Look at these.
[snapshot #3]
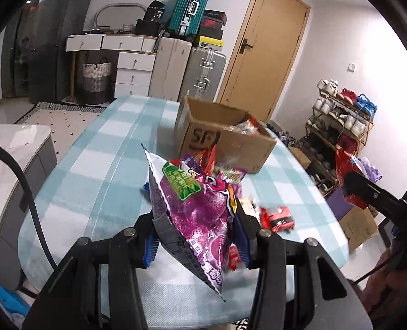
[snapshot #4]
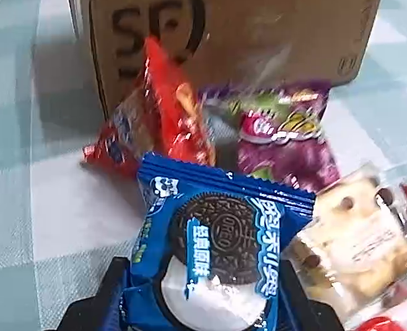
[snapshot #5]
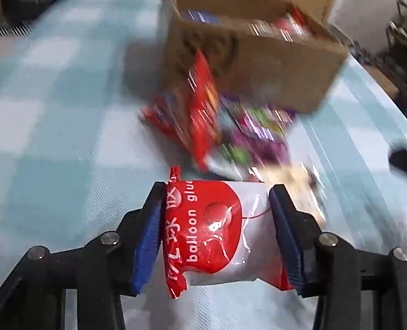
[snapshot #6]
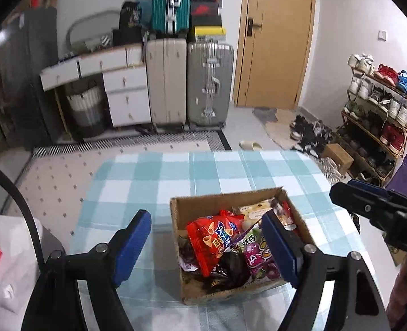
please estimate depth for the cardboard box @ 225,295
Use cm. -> approximately 19.5 centimetres
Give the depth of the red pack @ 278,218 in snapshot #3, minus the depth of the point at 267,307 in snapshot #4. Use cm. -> 20.2 centimetres
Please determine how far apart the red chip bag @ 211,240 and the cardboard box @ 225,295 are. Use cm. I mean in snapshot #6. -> approximately 8.9 centimetres
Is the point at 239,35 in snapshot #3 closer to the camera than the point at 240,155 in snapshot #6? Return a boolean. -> false
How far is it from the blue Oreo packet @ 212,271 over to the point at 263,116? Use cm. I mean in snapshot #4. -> approximately 15.8 centimetres
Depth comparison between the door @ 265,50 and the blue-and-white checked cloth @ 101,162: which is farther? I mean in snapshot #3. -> the door
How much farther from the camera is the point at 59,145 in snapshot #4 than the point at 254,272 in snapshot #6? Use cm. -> 5.2 centimetres
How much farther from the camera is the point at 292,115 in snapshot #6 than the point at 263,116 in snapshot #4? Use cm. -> 207.6 centimetres
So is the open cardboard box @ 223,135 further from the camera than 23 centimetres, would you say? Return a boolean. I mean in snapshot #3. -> true
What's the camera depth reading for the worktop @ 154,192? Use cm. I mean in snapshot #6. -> approximately 45.5 centimetres
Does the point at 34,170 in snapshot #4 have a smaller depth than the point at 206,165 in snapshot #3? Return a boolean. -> true
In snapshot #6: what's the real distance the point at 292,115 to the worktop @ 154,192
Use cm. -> approximately 251.8 centimetres
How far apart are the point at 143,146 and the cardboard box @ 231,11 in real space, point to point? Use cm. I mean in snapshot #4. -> approximately 10.6 centimetres
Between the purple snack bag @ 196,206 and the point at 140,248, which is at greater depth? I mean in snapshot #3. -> the purple snack bag @ 196,206
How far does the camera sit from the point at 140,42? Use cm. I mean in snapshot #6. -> approximately 119.1 centimetres
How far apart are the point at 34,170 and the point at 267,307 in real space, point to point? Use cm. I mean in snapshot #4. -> approximately 21.9 centimetres
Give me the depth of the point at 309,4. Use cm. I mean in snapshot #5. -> approximately 217.5 centimetres
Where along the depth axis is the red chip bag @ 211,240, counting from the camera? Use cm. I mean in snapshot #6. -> approximately 24.3 centimetres
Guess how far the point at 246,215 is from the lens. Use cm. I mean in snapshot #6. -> approximately 31.2 centimetres
